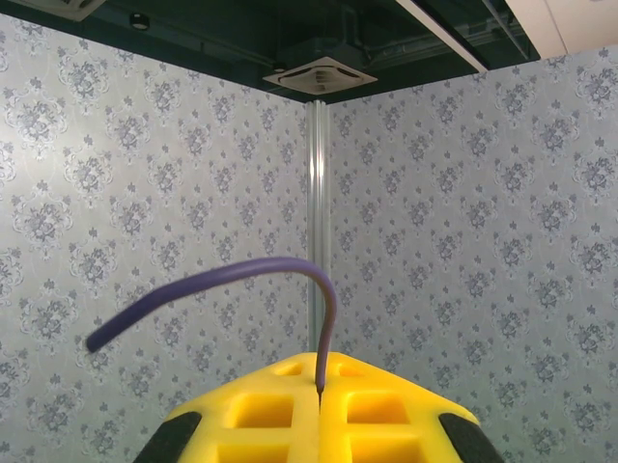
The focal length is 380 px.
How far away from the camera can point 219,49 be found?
11.792ft

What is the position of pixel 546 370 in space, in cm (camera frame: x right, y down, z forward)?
(39.3, 23.5, 63.4)

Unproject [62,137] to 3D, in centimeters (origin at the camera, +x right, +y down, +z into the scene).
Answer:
(-33.5, -12.6, 50.0)

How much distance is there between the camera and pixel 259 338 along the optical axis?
0.791 meters

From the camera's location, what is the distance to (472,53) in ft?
10.327

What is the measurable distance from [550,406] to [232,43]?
3.659 m

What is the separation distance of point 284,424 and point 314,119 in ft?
2.775

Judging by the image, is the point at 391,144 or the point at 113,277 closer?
the point at 113,277

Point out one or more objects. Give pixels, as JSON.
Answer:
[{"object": "dark purple cable", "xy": [241, 275]}]

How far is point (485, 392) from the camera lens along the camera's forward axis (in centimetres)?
70.1

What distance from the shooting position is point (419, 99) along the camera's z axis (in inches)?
28.86

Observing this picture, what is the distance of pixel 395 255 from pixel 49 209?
1.981ft

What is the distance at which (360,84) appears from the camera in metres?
3.815

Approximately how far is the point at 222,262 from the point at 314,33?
3.387 metres

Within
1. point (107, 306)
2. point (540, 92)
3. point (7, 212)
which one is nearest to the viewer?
point (7, 212)

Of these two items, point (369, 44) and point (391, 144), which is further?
point (369, 44)

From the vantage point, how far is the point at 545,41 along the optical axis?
2.998 metres

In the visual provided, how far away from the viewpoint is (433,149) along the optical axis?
28.55 inches
